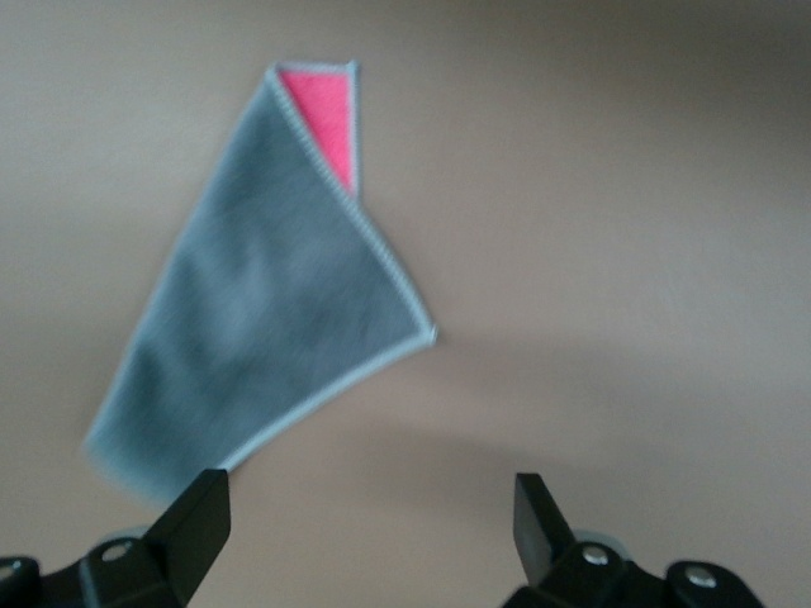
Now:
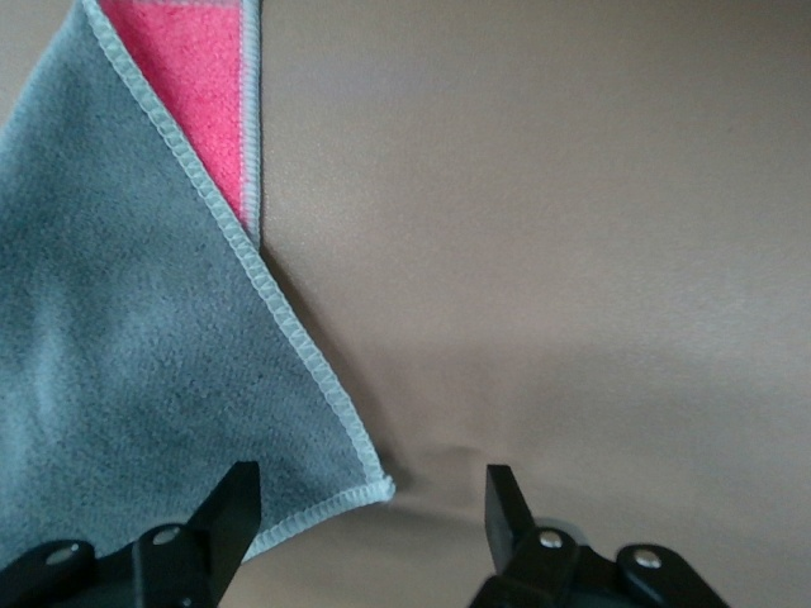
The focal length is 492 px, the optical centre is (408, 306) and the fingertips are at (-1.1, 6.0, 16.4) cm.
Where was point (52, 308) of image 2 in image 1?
[255, 244]
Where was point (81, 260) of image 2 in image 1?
[268, 217]
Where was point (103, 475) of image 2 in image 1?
[283, 332]
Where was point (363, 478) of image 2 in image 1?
[419, 331]
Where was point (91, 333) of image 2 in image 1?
[277, 257]
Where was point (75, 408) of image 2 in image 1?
[270, 296]
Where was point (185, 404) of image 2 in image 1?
[328, 294]
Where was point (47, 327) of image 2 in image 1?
[252, 254]
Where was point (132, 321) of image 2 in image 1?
[298, 249]
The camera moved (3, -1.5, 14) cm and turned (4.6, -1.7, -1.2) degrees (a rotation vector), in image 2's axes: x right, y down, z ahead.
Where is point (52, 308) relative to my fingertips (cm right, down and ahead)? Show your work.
Same point in image 1: (255, 244)
Lens distortion: small
With the camera's turn undone = (255, 244) rotated by (-4.6, 1.7, 1.2) degrees = (273, 281)
Parallax in x = 273 − 52 = 221 px
Pixels from centre = 273 − 408 = -135 px
Depth = (focal length × move right − pixels from centre × move ahead) ÷ parallax = (492 × 3 − (-135) × 14) ÷ 221 = (1476 − (-1890)) ÷ 221 = 3366 ÷ 221 = 15.2 cm
Right of the camera = (x − centre x) × depth ÷ focal length = (52 − 408) × 15.2 ÷ 492 = -11.0 cm
Down from the camera = (y − centre y) × depth ÷ focal length = (308 − 306) × 15.2 ÷ 492 = 0.1 cm
From the fingertips = (right, down, depth) − fingertips = (-11.0, 0.1, 15.2) − (-1.1, 6.0, 16.4) = (-9.9, -5.9, -1.2) cm
Would the fingertips close on that exact spot? no
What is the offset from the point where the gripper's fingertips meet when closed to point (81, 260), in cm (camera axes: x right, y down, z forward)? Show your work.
Same point in image 1: (268, 217)
Lens distortion: small
With the camera's turn undone = (268, 217) rotated by (-4.6, 1.7, 1.2) degrees = (287, 255)
Parallax in x = 287 − 81 = 206 px
Pixels from centre = 287 − 408 = -121 px
Depth = (focal length × move right − pixels from centre × move ahead) ÷ parallax = (492 × 3 − (-121) × 14) ÷ 206 = (1476 − (-1694)) ÷ 206 = 3170 ÷ 206 = 15.4 cm
Right of the camera ≈ -10.4 cm
Down from the camera ≈ -1.4 cm
From the fingertips = (right, down, depth) − fingertips = (-10.4, -1.4, 15.4) − (-1.1, 6.0, 16.4) = (-9.3, -7.4, -1.0) cm
Would the fingertips close on that exact spot? no
